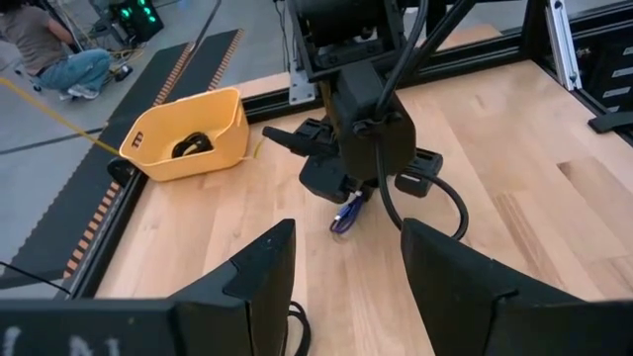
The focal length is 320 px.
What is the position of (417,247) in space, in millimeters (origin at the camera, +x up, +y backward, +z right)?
(-19, -90, 28)

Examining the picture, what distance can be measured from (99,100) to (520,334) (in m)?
3.881

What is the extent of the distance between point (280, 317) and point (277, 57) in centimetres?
297.2

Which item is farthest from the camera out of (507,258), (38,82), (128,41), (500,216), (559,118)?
(128,41)

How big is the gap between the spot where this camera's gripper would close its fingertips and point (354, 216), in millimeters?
306

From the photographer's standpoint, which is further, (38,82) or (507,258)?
(38,82)

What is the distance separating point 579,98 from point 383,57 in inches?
15.75

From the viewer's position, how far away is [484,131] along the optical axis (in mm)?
470

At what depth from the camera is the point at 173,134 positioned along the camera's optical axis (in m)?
0.624

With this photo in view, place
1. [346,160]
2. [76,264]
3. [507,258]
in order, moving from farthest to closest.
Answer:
1. [76,264]
2. [507,258]
3. [346,160]

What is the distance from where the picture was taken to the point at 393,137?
236 mm

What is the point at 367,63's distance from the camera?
0.825ft

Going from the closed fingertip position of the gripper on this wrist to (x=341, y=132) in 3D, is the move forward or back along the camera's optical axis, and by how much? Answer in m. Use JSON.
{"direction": "forward", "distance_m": 0.133}

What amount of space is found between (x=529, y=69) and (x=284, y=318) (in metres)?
0.628

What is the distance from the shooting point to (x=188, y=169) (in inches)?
21.39

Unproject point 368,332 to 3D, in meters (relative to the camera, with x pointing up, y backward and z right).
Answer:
(-0.152, -0.319, 0.049)

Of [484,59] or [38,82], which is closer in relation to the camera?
[484,59]

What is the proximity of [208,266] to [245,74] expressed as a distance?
2559 millimetres

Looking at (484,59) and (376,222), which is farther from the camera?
(484,59)

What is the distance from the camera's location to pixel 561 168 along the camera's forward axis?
395mm

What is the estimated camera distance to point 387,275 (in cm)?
35.6

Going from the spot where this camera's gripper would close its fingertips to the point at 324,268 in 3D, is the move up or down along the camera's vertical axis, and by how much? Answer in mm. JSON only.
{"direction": "down", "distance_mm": 85}

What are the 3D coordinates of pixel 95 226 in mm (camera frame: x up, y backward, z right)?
(-266, -1837, -1295)

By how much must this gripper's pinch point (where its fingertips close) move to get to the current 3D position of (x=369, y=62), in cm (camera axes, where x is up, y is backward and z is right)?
(11.2, -14.3, 3.0)

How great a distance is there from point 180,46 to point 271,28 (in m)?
1.116

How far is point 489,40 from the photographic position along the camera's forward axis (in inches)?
23.52

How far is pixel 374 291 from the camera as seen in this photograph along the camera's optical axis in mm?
347
